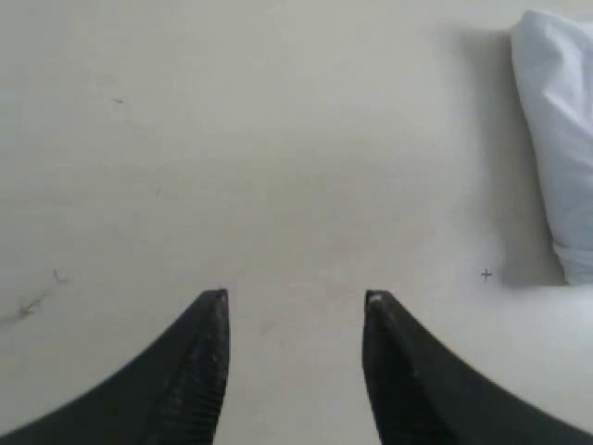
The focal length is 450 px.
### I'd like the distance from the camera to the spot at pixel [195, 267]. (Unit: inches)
Its depth is about 10.8 inches.

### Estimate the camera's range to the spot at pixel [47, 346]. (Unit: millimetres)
Its depth is about 244 millimetres.

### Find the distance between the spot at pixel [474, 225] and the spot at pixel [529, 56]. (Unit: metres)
Around 0.142 metres.

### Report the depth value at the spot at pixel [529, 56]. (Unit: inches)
Its depth is about 14.1 inches.

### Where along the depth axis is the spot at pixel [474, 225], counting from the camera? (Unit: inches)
13.2 inches.

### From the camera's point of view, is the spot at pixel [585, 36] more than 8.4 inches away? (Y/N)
Y.

